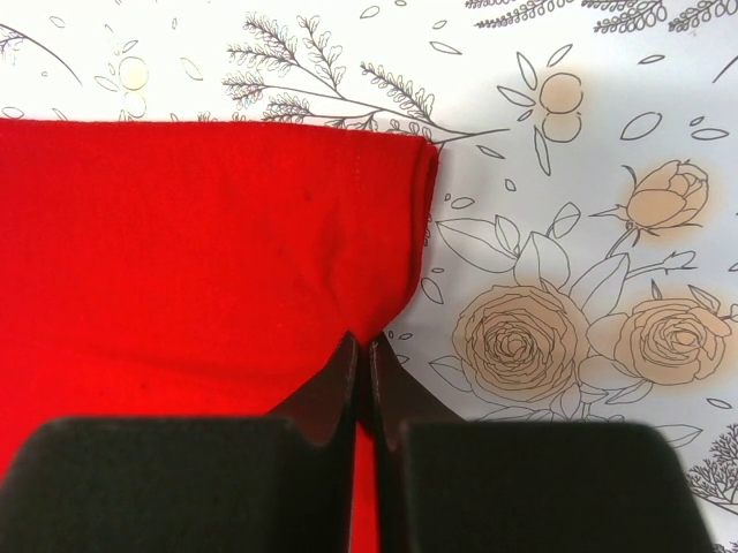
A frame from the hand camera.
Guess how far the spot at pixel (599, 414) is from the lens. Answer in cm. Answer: Approximately 13.6 centimetres.
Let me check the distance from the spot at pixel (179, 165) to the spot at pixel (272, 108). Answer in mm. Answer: Approximately 38 millimetres.
